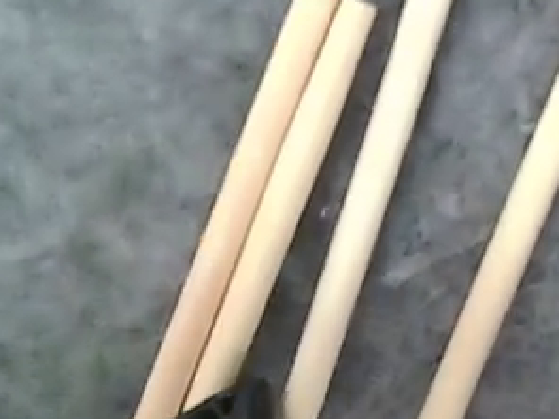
Work out how far the spot at (476, 182) is from the camera's viewpoint. Give it in cm. Answer in a sentence.
Seen from the camera, the spot at (476, 182) lies at a depth of 14cm.
depth of the spot at (10, 80)
Give it in cm. Tell me briefly.
The depth of the spot at (10, 80) is 15cm.
Depth of the spot at (384, 6) from the viewer (cm)? Tell me briefly.
From the lens, the spot at (384, 6) is about 14cm away.
I want to know how far the spot at (93, 48) is from the camera. Give it in cm. Answer in a sentence.
The distance between the camera and the spot at (93, 48) comes out to 15cm.
What's the camera's distance to the spot at (514, 55) (cm)? Tell me briefly.
The spot at (514, 55) sits 14cm from the camera.
What's the camera depth reading for the spot at (318, 16) (cm)? Answer in a sentence.
The photo places the spot at (318, 16) at a depth of 14cm.
